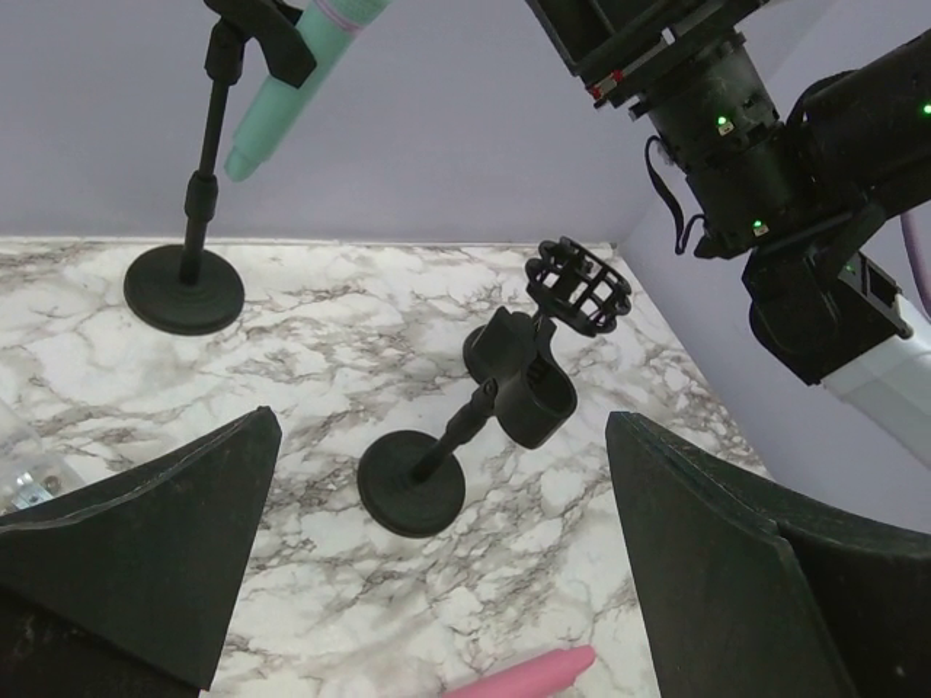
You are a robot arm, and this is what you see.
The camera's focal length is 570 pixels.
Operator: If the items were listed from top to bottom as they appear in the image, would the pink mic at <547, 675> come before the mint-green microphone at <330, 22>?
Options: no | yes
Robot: no
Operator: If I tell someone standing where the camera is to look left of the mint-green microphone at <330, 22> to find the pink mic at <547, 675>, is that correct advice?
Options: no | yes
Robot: no
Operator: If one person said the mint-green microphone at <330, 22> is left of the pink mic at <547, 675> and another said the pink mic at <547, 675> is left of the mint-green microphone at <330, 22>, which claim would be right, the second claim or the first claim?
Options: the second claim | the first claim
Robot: the first claim
